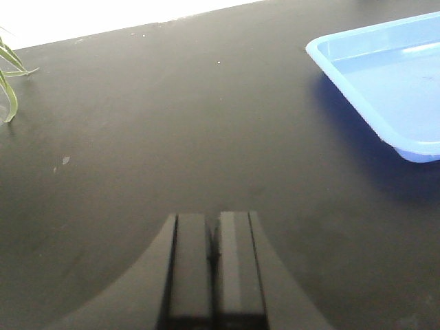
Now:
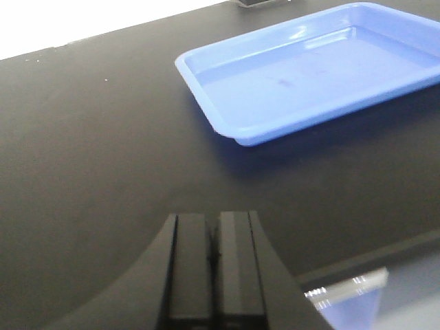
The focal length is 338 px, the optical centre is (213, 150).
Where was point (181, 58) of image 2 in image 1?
[313, 44]
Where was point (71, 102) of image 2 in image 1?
[185, 83]
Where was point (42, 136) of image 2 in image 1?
[158, 118]
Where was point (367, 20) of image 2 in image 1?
out of view
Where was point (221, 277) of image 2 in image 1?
on the gripper
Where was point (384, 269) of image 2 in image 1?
out of view
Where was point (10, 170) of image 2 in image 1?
[130, 152]
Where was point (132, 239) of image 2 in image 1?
[280, 258]
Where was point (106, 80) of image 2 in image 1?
[218, 62]
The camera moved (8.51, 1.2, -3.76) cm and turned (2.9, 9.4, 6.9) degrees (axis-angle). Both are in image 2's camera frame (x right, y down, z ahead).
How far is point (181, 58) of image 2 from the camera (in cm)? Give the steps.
Match in image 1: (313, 44)
Lens distortion: small
With the camera's turn undone = (313, 44) rotated by (-2.9, -9.4, -6.9) degrees = (242, 58)
Disparity in x = 242 − 181 = 61 px
Pixels from centre = 242 − 213 = 29 px
Depth = (focal length × move right − pixels from centre × move ahead) / disparity = (338 × 8.51 − 29 × (-3.76)) / 61 = (2876.38 − (-109.04)) / 61 = 2985.42 / 61 = 48.9 cm
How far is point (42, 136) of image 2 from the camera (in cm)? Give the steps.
Match in image 1: (158, 118)
Lens distortion: small
With the camera's turn undone = (158, 118) rotated by (-2.9, -9.4, -6.9) degrees = (97, 145)
Disparity in x = 97 − 42 = 55 px
Pixels from centre = 97 − 213 = -116 px
Depth = (focal length × move right − pixels from centre × move ahead) / disparity = (338 × 8.51 − (-116) × (-3.76)) / 55 = (2876.38 − 436.16) / 55 = 2440.22 / 55 = 44.4 cm
